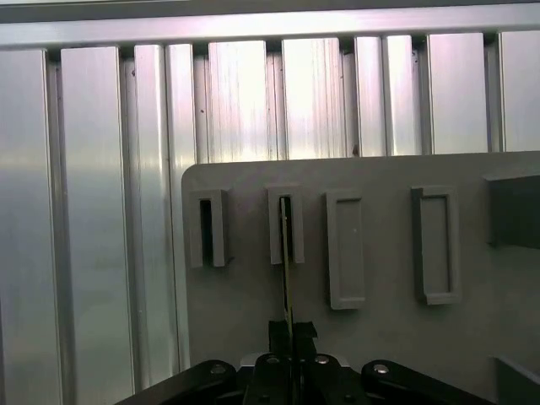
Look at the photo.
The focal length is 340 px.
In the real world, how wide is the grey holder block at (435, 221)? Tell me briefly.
Around 21 millimeters across.
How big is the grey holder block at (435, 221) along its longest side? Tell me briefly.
Best guess, 58 millimeters.
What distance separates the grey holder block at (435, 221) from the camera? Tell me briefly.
Approximately 166 millimeters.
